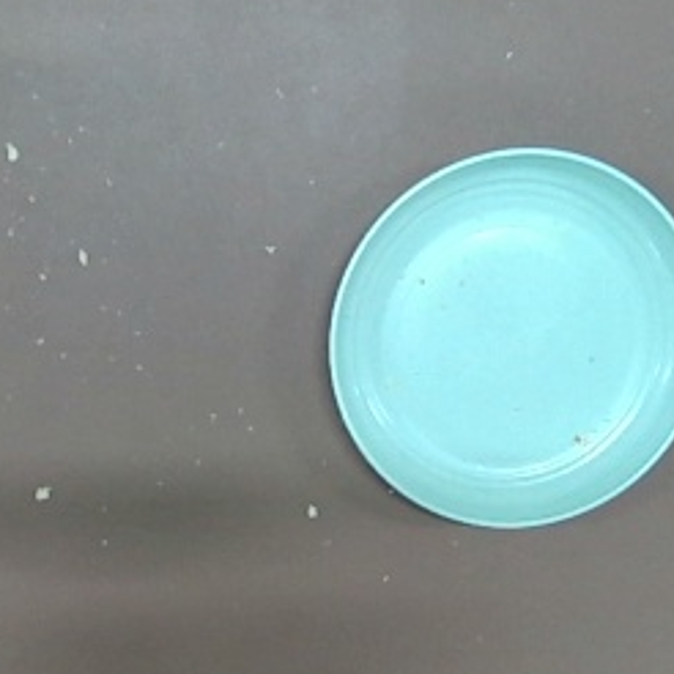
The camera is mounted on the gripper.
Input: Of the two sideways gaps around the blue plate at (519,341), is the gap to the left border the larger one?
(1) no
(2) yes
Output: 2
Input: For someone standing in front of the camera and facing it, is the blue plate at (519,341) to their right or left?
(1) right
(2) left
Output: 2
